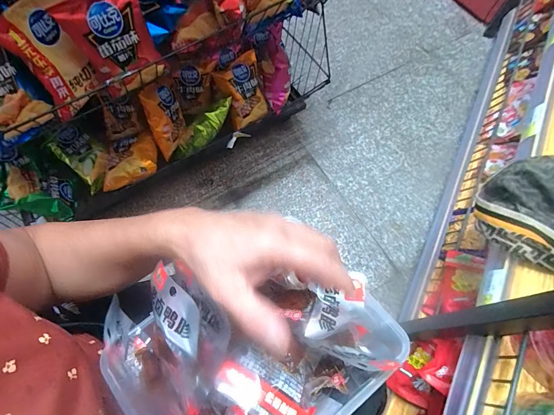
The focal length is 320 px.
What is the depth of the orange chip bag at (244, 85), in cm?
93.0
